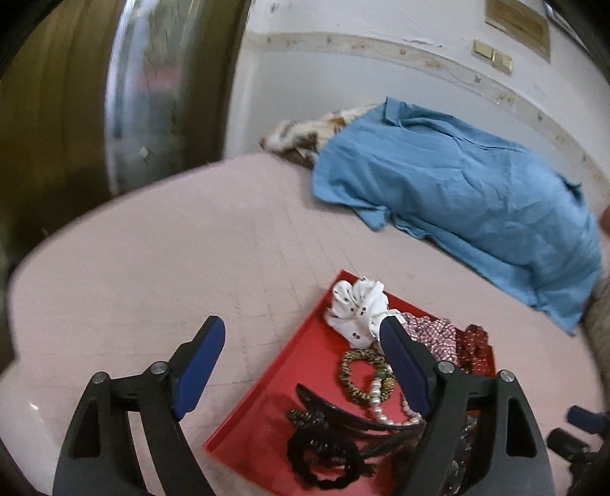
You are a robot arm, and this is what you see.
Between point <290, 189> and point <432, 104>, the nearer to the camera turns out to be point <290, 189>.
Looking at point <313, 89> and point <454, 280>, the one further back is point <313, 89>.
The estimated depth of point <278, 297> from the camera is 263 millimetres.
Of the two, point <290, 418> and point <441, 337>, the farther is point <441, 337>.
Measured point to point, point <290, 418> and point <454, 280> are 399 millimetres apart.
